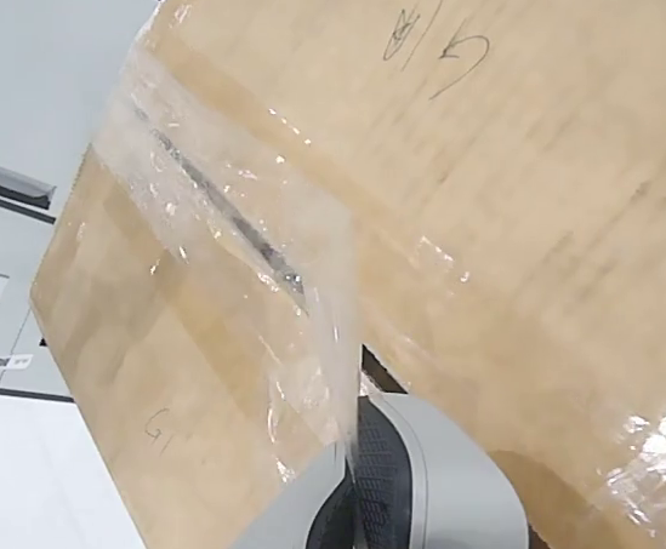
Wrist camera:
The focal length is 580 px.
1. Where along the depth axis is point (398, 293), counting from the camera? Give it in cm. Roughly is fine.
17
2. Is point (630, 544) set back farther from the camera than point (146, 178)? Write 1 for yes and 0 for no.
0
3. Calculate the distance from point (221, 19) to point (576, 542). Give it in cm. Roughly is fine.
24
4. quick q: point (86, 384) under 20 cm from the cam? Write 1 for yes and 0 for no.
0
